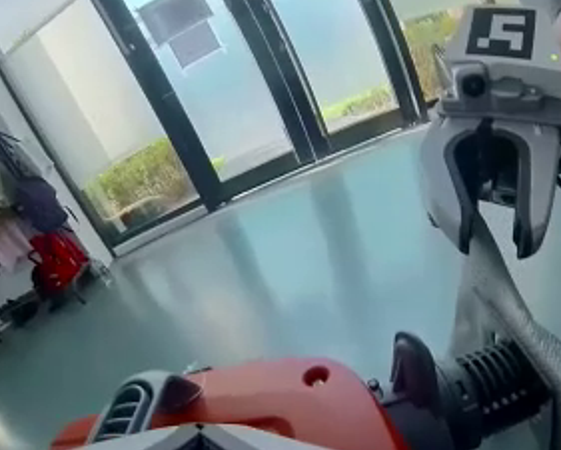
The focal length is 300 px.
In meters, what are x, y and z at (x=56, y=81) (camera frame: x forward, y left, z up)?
(1.718, 1.508, 1.122)

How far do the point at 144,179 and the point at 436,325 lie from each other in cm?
201.1

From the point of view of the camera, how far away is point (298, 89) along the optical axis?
6.532 feet

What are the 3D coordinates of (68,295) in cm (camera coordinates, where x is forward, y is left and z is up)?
(170.5, 146.2, -45.6)

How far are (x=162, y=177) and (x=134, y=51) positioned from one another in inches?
34.91

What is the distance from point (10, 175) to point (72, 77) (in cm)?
85.4

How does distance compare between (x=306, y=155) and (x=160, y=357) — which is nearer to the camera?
(x=160, y=357)

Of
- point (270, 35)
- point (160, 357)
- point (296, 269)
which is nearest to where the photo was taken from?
point (160, 357)

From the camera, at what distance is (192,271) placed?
1.478m

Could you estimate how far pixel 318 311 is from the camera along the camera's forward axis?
977 millimetres

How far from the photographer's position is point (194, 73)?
1871mm

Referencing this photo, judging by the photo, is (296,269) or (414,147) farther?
(414,147)

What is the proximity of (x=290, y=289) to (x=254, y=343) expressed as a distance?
271 millimetres

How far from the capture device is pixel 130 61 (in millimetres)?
1733

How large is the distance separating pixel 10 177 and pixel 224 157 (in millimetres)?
1412

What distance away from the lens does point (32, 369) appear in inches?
42.76

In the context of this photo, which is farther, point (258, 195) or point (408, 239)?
point (258, 195)

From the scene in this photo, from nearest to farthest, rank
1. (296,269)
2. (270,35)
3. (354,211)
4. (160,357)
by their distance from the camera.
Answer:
(160,357) → (296,269) → (354,211) → (270,35)

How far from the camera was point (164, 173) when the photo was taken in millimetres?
2079

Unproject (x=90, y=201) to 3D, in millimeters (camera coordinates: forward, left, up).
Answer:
(2055, 1456, 237)

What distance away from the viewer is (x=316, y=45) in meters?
1.917

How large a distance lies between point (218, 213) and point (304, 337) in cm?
139.9

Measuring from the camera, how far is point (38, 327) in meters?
1.518
